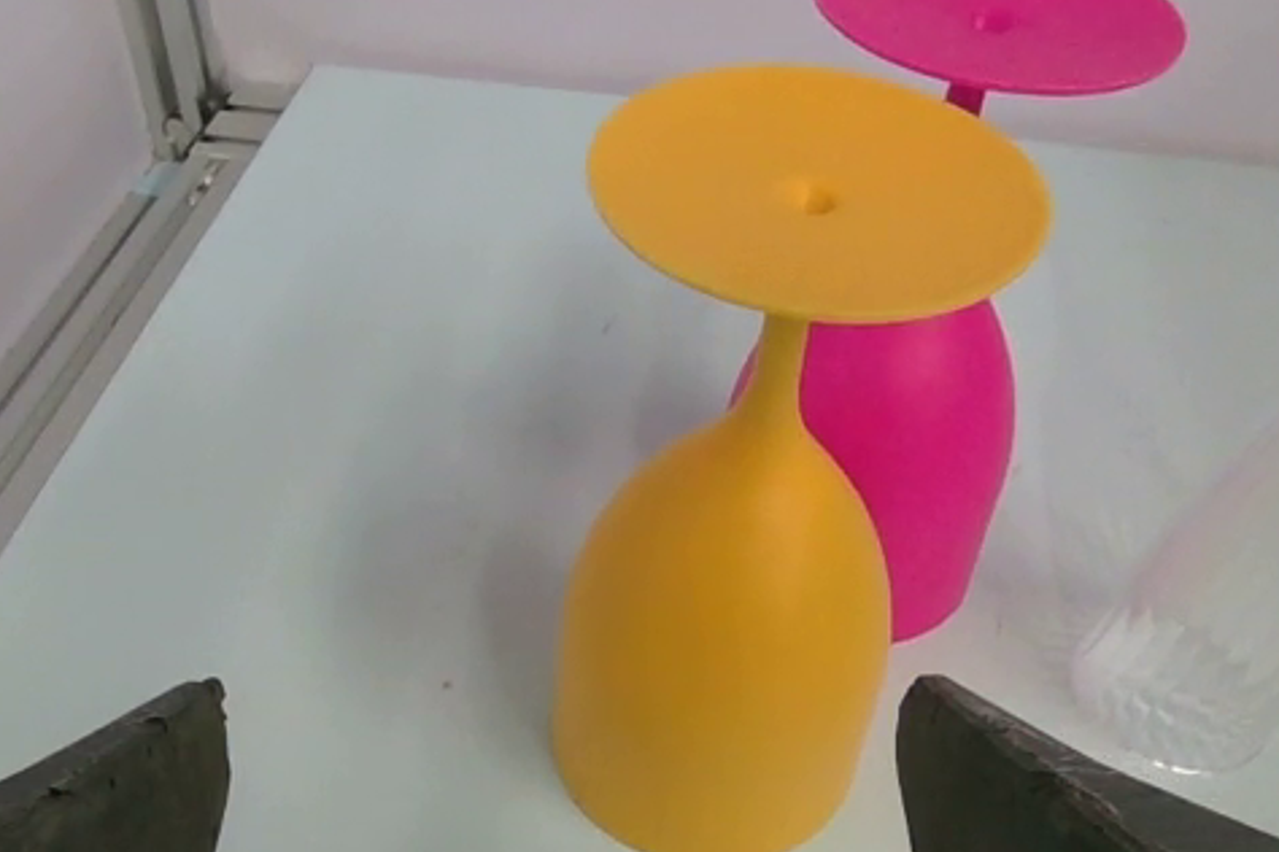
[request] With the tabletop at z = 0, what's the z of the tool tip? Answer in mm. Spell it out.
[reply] One hundred forty millimetres
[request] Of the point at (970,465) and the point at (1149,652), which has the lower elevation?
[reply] The point at (1149,652)
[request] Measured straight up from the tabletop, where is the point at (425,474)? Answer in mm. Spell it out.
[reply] Zero millimetres
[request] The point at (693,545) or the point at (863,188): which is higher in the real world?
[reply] The point at (863,188)
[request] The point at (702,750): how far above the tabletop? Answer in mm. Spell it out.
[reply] Forty-six millimetres
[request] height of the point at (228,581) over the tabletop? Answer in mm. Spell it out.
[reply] Zero millimetres
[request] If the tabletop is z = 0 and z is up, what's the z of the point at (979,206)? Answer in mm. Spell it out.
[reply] One hundred sixty-four millimetres
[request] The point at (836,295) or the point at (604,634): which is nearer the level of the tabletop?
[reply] The point at (604,634)
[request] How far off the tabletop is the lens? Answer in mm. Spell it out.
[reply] Two hundred sixty-six millimetres
